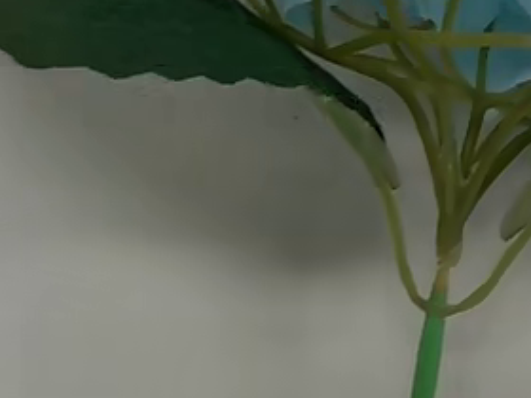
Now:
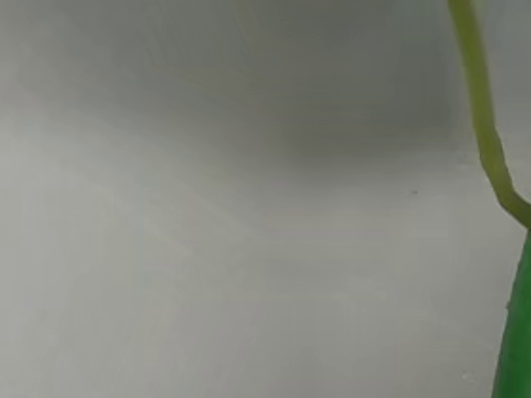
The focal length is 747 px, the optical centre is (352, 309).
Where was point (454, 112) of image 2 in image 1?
[384, 252]
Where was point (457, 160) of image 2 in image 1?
[386, 277]
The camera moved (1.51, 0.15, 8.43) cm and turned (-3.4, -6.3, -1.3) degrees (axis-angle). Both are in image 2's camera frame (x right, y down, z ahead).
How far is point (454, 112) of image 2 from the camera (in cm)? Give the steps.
Match in image 1: (384, 252)
Lens distortion: small
Corrected for the turn = (384, 252) rotated by (3.4, 6.3, 1.3) degrees = (469, 208)
Shift in y = 208 - 112 = 96 px
Pixels from centre = 208 - 309 = -101 px
Depth = (focal length * move down - pixels from centre * move ahead) / shift = (747 * 0.15 - (-101) * 8.43) / 96 = (112.05 - (-851.43)) / 96 = 963.48 / 96 = 10.0 cm
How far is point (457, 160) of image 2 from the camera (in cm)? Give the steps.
Match in image 1: (386, 277)
Lens distortion: small
Corrected for the turn = (386, 277) rotated by (3.4, 6.3, 1.3) degrees = (471, 234)
Shift in y = 234 - 160 = 74 px
Pixels from centre = 234 - 309 = -75 px
Depth = (focal length * move down - pixels from centre * move ahead) / shift = (747 * 0.15 - (-75) * 8.43) / 74 = (112.05 - (-632.25)) / 74 = 744.3 / 74 = 10.1 cm
